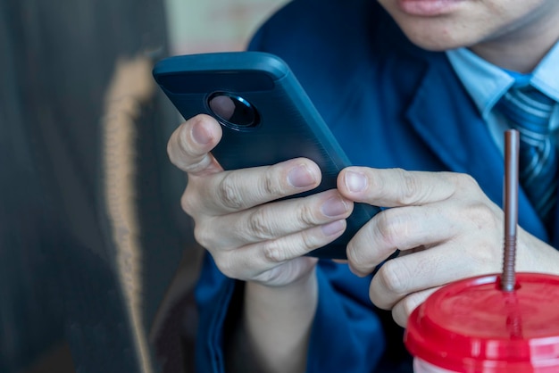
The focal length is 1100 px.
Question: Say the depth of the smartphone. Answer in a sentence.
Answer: Along the camera's viewing axis, the smartphone is 0.588 m out.

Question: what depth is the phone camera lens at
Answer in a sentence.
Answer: The phone camera lens is at a depth of 0.603 m.

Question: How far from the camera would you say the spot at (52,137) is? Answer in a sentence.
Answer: The spot at (52,137) appears at a camera distance of 0.715 m.

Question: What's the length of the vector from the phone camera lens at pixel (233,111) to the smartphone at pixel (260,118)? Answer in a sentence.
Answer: The distance from the phone camera lens at pixel (233,111) to the smartphone at pixel (260,118) is 0.021 m.

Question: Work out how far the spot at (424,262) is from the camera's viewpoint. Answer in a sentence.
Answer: Seen from the camera, the spot at (424,262) lies at a depth of 0.620 m.

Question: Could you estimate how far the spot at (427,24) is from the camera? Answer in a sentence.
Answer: The camera sees the spot at (427,24) at a depth of 0.720 m.

